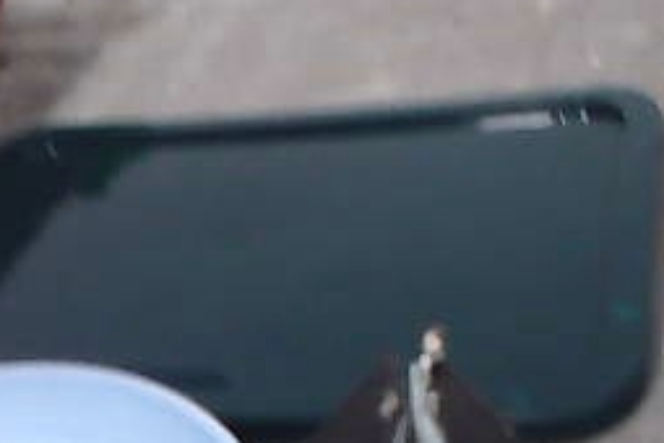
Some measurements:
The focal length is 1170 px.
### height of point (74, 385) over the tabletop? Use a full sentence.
Relative to the tabletop, the height of point (74, 385) is 1.0 inches.

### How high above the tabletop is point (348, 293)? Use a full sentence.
Point (348, 293) is 0.0 inches above the tabletop.

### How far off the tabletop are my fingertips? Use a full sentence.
To bring its tips level with the tabletop, the hand must descend 5.0 inches.

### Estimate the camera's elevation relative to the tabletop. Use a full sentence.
The camera is 8.6 inches above the tabletop.

